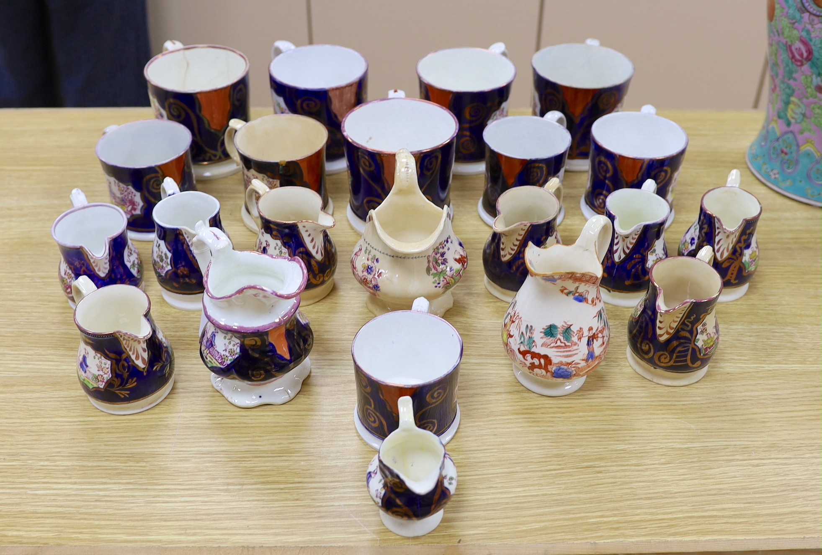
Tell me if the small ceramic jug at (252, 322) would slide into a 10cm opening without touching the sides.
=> yes
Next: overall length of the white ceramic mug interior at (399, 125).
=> 11.5cm
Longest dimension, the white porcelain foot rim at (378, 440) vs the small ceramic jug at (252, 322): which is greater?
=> the small ceramic jug
